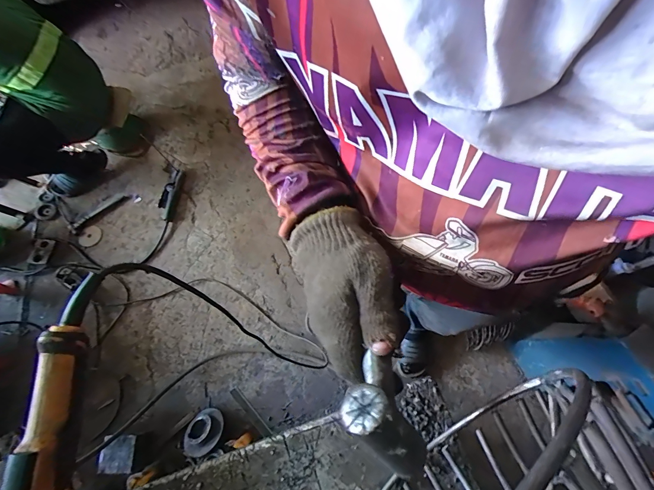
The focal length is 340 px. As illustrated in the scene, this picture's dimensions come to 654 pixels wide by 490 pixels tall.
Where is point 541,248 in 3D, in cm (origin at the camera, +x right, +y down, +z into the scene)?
(14.9, 0.3, 23.5)

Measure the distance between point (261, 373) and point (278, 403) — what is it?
0.112m

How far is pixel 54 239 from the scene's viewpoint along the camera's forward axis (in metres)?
1.249

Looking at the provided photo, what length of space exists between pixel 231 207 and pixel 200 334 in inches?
19.76

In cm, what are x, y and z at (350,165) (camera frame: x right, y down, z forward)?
(2.2, -7.4, 31.3)

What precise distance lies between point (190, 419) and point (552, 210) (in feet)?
3.957

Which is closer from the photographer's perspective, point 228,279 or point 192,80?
point 228,279

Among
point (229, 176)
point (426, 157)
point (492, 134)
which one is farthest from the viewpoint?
point (229, 176)

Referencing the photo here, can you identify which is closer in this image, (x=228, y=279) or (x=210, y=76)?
(x=228, y=279)

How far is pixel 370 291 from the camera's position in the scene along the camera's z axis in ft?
0.825

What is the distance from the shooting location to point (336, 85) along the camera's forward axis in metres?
0.242

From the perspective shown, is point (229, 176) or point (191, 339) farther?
point (229, 176)

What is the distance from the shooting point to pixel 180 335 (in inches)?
46.63

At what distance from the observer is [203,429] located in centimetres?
102.5

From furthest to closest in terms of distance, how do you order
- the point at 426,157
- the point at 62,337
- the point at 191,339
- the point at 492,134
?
1. the point at 191,339
2. the point at 62,337
3. the point at 426,157
4. the point at 492,134

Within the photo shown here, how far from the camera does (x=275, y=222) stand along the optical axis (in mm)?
1344

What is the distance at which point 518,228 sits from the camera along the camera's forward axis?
235mm

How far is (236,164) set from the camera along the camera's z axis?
1.421m

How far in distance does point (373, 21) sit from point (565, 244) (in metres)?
0.186

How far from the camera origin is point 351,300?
0.255 metres

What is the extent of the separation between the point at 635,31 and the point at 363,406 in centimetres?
21.0

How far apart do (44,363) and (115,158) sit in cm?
137.4

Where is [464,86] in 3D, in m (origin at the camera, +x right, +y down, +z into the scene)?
(0.067, -0.077, 0.165)
